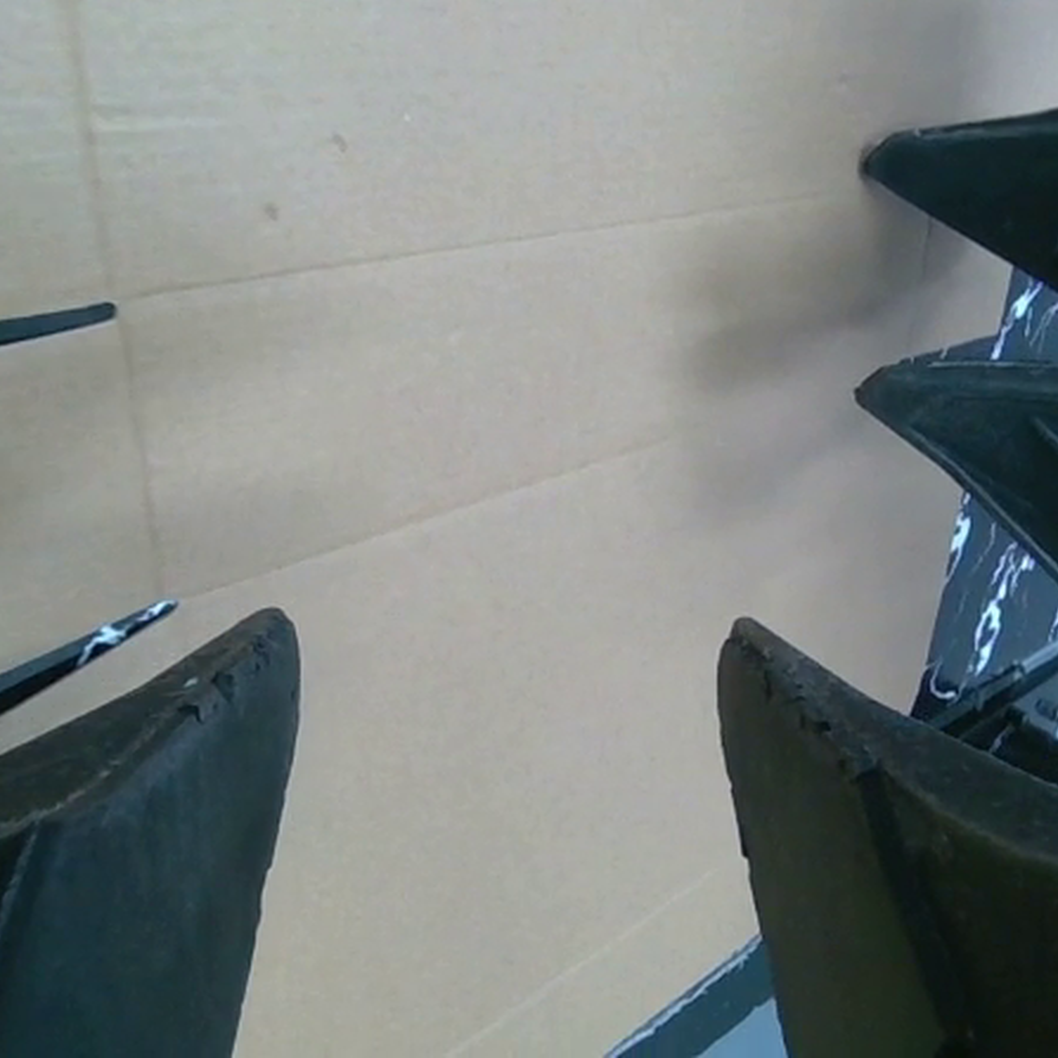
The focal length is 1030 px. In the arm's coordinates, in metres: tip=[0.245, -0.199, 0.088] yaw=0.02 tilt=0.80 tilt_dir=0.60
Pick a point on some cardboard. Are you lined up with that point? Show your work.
Cardboard: pixel (436, 169)
Going straight down, the gripper lands at: (263, 464)
Error right in the picture ≈ 0.043 m
Error up in the picture ≈ 0.050 m
Picture right, in the arm's axes = (cos(yaw), sin(yaw)) = (cos(0.02), sin(0.02)) = (1.000, 0.020)
Picture up, in the arm's axes = (-sin(yaw), cos(yaw)) = (-0.020, 1.000)
Move = error right × picture right + error up × picture up = 0.043 × (1.000, 0.020) + 0.050 × (-0.020, 1.000) = (0.042, 0.051) m
New position = tip + move = (0.245, -0.199) + (0.042, 0.051) = (0.287, -0.148) m
Distance to move = √(0.042² + 0.051²) = 0.066 m
Lined up (within 0.02 m)? 0.066 ≥ 0.02, so no
